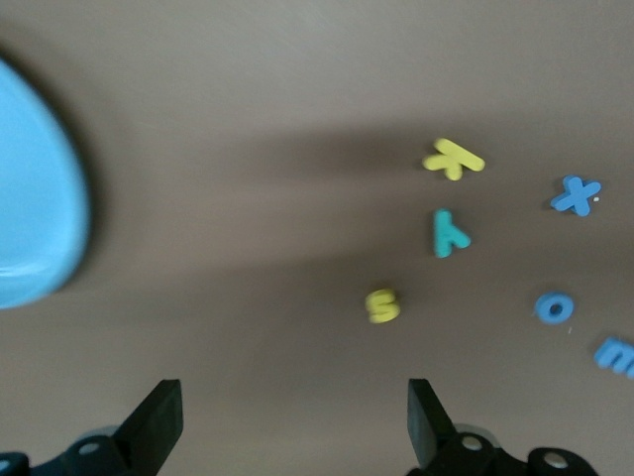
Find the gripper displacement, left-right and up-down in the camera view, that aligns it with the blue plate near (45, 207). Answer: left 18.4 centimetres, up 7.7 centimetres
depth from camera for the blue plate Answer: about 26.8 centimetres
